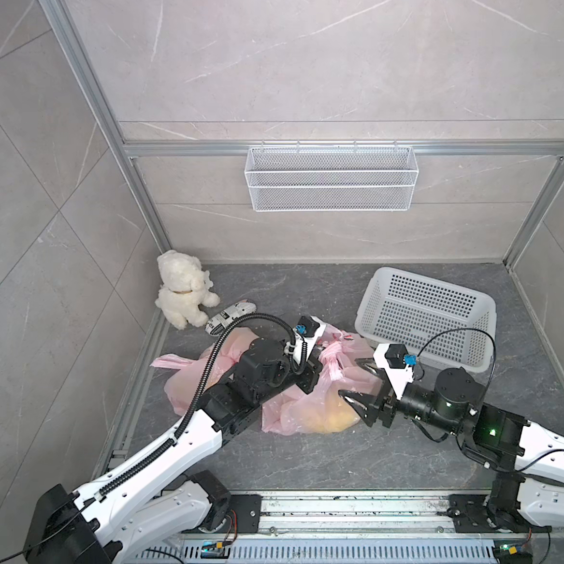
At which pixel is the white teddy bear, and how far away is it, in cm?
(183, 296), 99.7 cm
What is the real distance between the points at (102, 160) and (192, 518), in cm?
83.6
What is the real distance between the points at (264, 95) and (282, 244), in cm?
50.1
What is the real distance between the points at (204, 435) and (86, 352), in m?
0.507
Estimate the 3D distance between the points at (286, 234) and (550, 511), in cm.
95.3
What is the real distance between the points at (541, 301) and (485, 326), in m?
0.301
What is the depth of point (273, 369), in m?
0.576
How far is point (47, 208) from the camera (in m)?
0.714
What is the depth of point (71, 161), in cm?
78.8
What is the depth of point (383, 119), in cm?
88.7
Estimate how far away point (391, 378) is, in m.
0.568
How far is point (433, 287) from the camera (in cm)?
104.6
